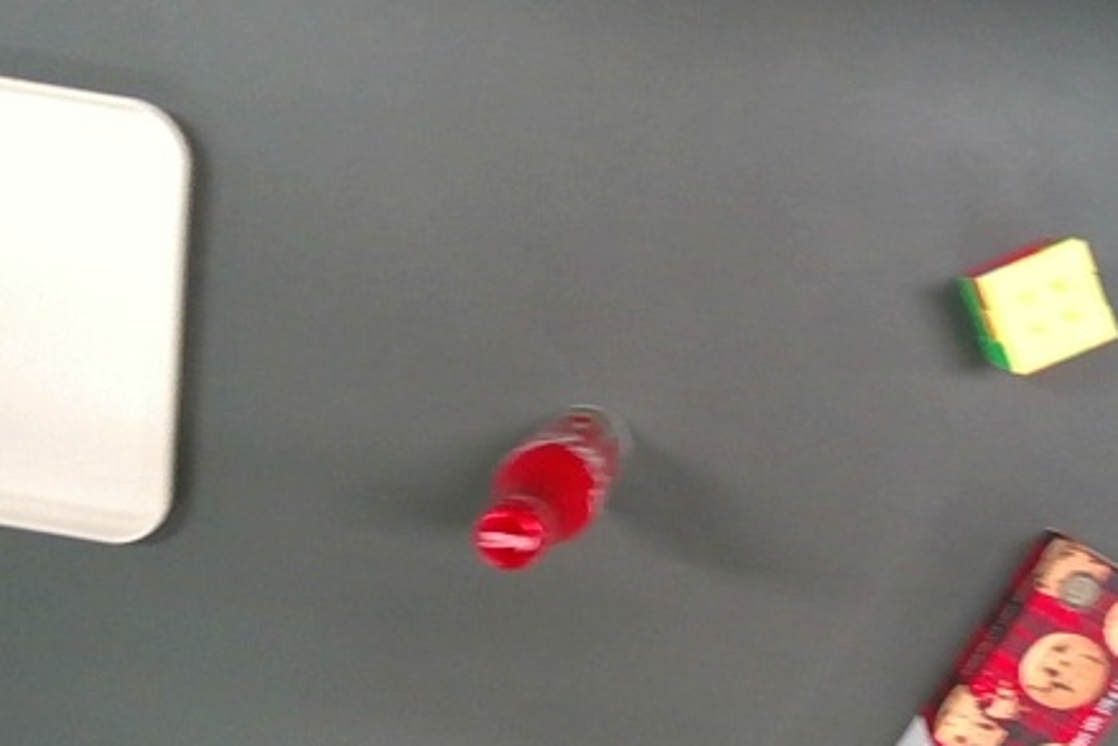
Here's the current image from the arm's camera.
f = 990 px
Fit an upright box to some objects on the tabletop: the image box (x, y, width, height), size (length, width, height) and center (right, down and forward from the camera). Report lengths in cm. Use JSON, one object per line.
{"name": "red bottle", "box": [476, 407, 153, 163], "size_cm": [4.7, 4.4, 18.7], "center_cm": [0.4, 4.8, 50.6]}

